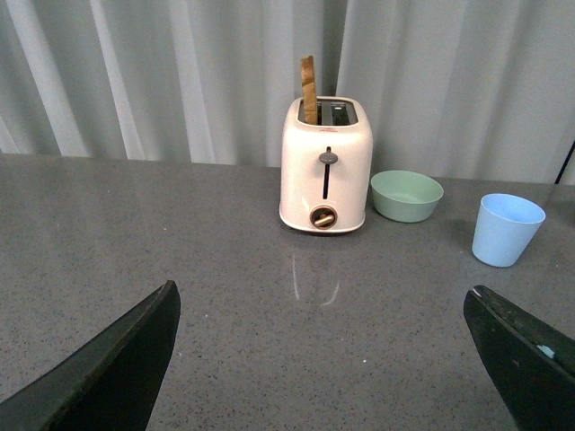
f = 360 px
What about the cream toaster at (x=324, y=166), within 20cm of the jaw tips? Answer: nope
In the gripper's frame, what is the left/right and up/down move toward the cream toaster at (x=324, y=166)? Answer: 4.2cm to the right / 10.8cm down
